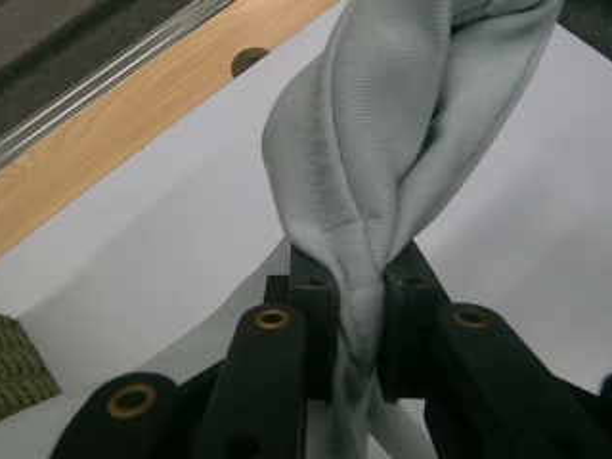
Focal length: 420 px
Q1. I'd like the distance from the camera to the spot at x=402, y=360. I need it in millimeters. Answer in a sentence.
A1. I'd estimate 81 mm.

Q2. Guess how far the spot at x=377, y=25 is from the lens. I need it in millimeters. Answer in a sentence.
A2. I'd say 84 mm.

Q3. Find the real distance, not the image one, between the spot at x=563, y=54 and the spot at x=301, y=150. I need it in millimeters. Answer in a sentence.
A3. It's about 429 mm.

Q4. Next, the distance between the spot at x=377, y=25 and the spot at x=419, y=102. I need it in millimeters. Tell me briefly.
A4. Around 18 mm.

Q5. Looking at this photo, what's the depth of the spot at x=419, y=102 (millimeters)? Tell me briefly.
A5. About 89 mm.

Q6. Distance between the spot at x=18, y=146 and the spot at x=402, y=360 please
I need it in millimeters. Tell me briefly.
A6. Looks like 1347 mm.

Q7. Determine whether the spot at x=563, y=54 is positioned at a distance of less than 870 mm from the camera. Answer yes or no.
A7. Yes

